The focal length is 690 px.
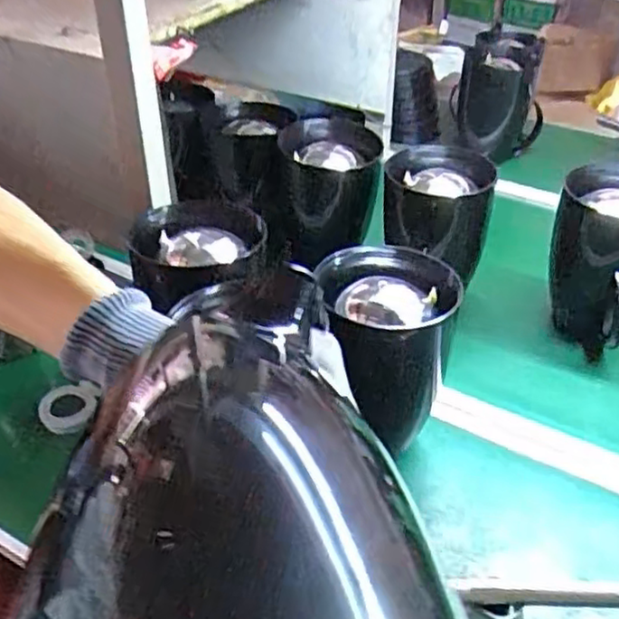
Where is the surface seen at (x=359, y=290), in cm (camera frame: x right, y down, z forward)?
(4.5, -1.7, 61.4)

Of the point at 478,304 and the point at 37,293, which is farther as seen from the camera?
the point at 478,304

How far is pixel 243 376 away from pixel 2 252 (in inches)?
6.43

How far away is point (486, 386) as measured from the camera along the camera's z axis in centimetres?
77.2

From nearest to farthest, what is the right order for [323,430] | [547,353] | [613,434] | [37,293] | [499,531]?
[323,430] < [37,293] < [499,531] < [613,434] < [547,353]

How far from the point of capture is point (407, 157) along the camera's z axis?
839 millimetres

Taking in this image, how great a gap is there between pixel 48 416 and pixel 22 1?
607mm

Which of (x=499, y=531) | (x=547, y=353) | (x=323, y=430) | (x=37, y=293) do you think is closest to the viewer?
(x=323, y=430)

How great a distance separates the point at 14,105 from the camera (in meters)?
0.883

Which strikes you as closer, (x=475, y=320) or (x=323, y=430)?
(x=323, y=430)

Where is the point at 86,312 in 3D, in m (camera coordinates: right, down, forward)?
(-0.102, 0.001, 0.323)

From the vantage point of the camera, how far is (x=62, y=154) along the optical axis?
2.849ft

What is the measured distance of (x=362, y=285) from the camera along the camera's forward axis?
620 millimetres

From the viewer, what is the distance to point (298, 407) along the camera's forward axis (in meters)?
0.238

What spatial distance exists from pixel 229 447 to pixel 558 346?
2.160 ft

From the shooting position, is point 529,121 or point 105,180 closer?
point 105,180

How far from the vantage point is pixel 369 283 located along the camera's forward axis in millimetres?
618

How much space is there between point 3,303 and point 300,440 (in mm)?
198

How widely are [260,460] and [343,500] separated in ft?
0.136

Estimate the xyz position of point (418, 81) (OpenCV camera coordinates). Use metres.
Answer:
(0.195, -0.407, 1.216)

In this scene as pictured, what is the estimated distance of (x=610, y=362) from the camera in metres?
0.794

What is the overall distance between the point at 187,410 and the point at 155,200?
1.752 ft

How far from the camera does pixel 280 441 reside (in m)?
0.240
